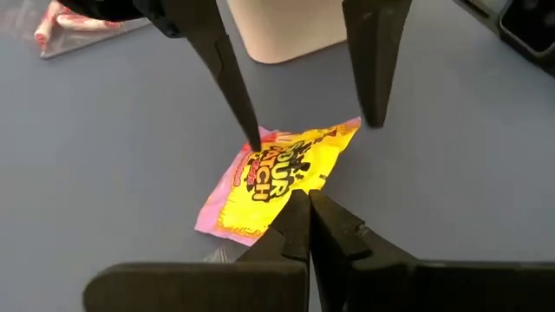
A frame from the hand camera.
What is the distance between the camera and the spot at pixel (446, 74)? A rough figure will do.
192 mm.
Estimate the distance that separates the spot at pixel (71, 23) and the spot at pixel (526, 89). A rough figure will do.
405 mm.
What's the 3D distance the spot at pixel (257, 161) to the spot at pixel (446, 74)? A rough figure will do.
145 mm.
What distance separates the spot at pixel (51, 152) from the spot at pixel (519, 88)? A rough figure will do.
329 mm.
